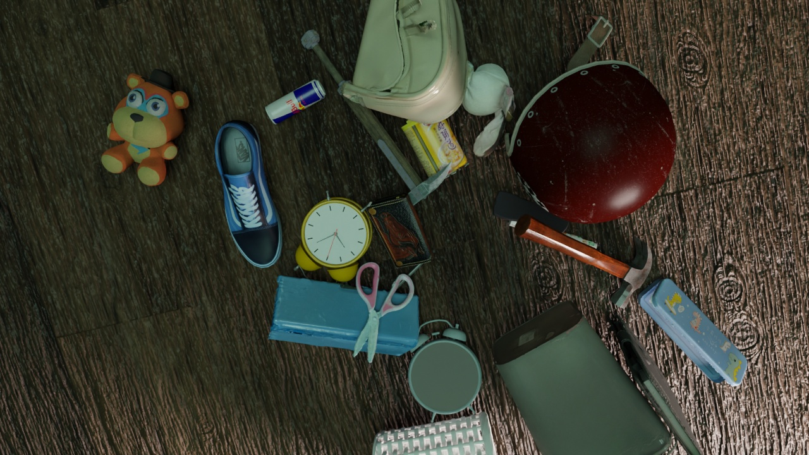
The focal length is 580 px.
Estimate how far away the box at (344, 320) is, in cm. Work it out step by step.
Opposite edges: (274, 307), (419, 326)
Actual size across the view: about 23.8 cm
Size in the image = sqrt((419 - 274)^2 + (326 - 307)^2) = 146 px
Distance from the camera = focal length * actual size / size in the image = 580 * 23.8 / 146 = 94.5 cm
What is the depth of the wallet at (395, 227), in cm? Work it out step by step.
Opposite edges: (385, 199), (414, 265)
Actual size across the view: about 11.5 cm
Size in the image = sqrt((414 - 385)^2 + (265 - 199)^2) = 72 px
Distance from the camera = focal length * actual size / size in the image = 580 * 11.5 / 72 = 92.6 cm
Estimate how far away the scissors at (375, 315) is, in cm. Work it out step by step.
Opposite edges: (402, 274), (369, 363)
Actual size across the view: about 14.8 cm
Size in the image = sqrt((402 - 369)^2 + (363 - 274)^2) = 95 px
Distance from the camera = focal length * actual size / size in the image = 580 * 14.8 / 95 = 90.4 cm
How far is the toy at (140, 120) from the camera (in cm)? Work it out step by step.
Opposite edges: (158, 69), (120, 173)
Actual size across the view: about 17.2 cm
Size in the image = sqrt((158 - 120)^2 + (173 - 69)^2) = 111 px
Distance from the camera = focal length * actual size / size in the image = 580 * 17.2 / 111 = 89.9 cm
